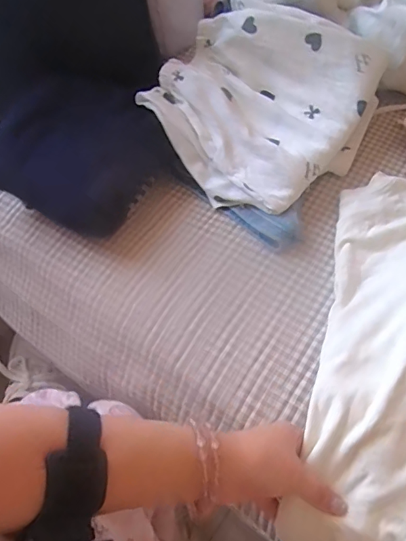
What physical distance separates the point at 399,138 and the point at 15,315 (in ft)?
1.867

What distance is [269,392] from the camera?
434 millimetres

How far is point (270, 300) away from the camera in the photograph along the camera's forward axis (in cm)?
49.0

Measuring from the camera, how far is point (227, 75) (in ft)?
1.956

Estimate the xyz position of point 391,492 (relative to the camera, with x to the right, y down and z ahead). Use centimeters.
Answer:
(14.8, 17.3, 35.7)

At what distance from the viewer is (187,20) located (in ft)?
2.470

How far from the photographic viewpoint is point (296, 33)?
0.564 m

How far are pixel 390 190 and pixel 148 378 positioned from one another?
0.351 meters

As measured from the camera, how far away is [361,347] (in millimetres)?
409

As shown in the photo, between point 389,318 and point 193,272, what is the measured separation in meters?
0.212

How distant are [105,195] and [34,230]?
0.333 feet

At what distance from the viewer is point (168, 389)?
48.7 centimetres

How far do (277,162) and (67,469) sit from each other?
0.389 m

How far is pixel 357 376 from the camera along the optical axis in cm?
39.2

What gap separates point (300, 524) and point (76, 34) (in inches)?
25.03

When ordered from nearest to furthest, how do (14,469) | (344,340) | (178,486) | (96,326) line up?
(14,469) < (178,486) < (344,340) < (96,326)

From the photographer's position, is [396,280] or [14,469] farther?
[396,280]

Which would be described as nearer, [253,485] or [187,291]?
[253,485]

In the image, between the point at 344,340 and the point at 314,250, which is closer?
the point at 344,340

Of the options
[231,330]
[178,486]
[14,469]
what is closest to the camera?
[14,469]

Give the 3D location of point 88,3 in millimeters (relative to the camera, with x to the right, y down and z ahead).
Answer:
(-154, -361, 623)

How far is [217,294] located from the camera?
499mm

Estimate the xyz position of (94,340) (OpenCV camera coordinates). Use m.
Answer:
(-0.125, 0.080, 0.537)
